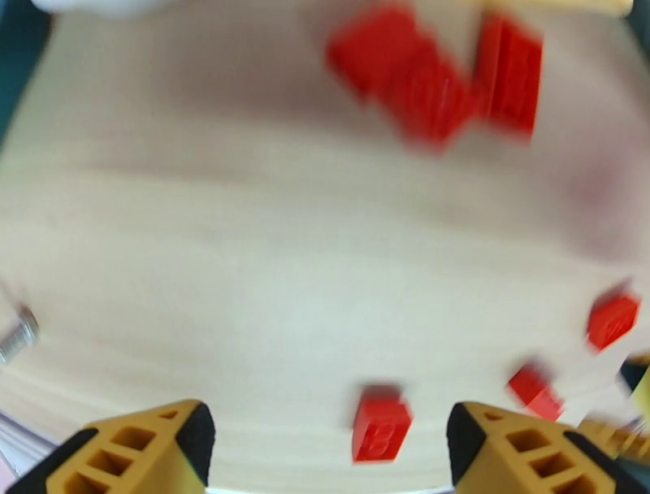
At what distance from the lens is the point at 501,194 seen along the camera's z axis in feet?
0.586

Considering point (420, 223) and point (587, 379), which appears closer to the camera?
point (420, 223)

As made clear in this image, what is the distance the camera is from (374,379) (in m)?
0.209

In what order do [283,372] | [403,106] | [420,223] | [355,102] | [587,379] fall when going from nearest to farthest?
[403,106]
[355,102]
[420,223]
[283,372]
[587,379]

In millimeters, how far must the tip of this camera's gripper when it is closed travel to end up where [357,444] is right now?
140

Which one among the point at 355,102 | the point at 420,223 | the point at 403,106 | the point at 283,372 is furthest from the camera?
the point at 283,372

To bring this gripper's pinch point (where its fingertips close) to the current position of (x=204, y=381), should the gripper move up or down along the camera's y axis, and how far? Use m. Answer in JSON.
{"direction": "down", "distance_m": 0.033}

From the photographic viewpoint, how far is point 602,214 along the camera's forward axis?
19.2 centimetres

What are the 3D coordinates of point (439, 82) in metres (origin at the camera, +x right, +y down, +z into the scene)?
(0.046, -0.070, 0.121)

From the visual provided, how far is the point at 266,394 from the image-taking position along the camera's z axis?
0.673ft

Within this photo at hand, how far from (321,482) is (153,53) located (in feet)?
1.086

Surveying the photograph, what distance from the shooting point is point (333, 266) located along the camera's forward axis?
0.182 metres

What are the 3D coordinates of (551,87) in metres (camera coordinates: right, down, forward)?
(0.143, -0.106, 0.159)

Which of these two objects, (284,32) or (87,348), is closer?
(284,32)

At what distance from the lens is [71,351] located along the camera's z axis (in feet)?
0.602

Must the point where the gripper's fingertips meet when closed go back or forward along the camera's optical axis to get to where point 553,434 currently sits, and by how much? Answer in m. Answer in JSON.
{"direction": "back", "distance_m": 0.030}

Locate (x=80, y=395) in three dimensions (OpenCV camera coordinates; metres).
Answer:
(-0.199, 0.113, 0.196)

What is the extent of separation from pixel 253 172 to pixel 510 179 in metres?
0.145

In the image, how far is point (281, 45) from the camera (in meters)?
0.143

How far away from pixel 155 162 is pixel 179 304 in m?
0.080

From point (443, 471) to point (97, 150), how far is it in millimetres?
372

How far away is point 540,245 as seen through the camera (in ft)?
0.632

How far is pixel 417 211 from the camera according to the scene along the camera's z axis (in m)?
0.177

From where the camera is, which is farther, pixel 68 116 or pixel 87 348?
pixel 87 348

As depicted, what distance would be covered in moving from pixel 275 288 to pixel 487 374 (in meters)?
0.168

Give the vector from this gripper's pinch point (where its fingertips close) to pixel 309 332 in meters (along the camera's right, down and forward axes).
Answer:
(-0.013, -0.003, 0.103)

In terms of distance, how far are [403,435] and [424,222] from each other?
0.460 ft
